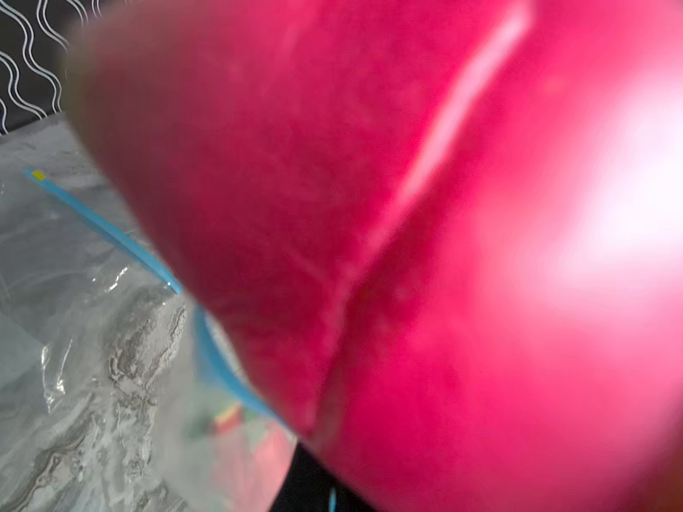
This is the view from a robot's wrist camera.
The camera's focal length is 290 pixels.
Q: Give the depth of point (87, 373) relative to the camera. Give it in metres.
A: 0.327 m
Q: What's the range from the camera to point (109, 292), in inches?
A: 14.5 in
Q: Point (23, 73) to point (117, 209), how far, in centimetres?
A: 24.2 cm
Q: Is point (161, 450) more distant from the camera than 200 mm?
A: yes
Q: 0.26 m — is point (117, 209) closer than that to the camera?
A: no
